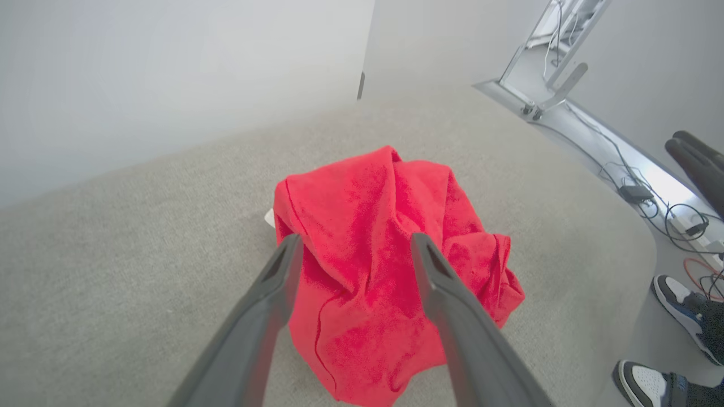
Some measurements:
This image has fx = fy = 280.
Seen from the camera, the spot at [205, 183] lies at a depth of 0.301 metres.
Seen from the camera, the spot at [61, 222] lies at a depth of 0.252 metres.
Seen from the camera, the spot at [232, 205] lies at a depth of 0.286 metres.
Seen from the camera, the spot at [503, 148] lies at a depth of 0.436 metres.
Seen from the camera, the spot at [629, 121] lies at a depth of 1.110 metres.
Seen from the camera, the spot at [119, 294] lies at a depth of 0.220 metres.
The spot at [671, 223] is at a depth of 1.005 metres.
